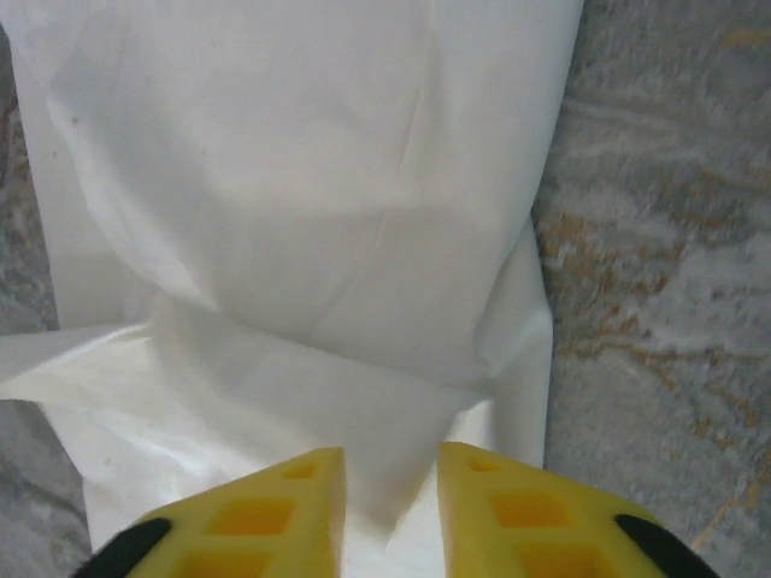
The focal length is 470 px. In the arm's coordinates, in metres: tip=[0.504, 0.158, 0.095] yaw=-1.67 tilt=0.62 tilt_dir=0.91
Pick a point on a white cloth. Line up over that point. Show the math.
White cloth: at (284, 189)
Where the gripper would land: (502, 373)
Offset right in the picture ≈ -0.087 m
Offset up in the picture ≈ 0.064 m
Picture right, in the arm's axes = (cos(yaw), sin(yaw)) = (cos(-1.67), sin(-1.67)) = (-0.099, -0.995)
Picture up, in the arm's axes = (-sin(yaw), cos(yaw)) = (0.995, -0.099)
Move = offset right * picture right + offset up * picture up = -0.087 * (-0.099, -0.995) + 0.064 * (0.995, -0.099) = (0.072, 0.080) m
Target = tip + move = (0.504, 0.158) + (0.072, 0.080) = (0.576, 0.238) m
Distance to move = sqrt(0.072^2 + 0.080^2) = 0.108 m
Already lined up (within 0.02 m)? 0.108 >= 0.02, so no
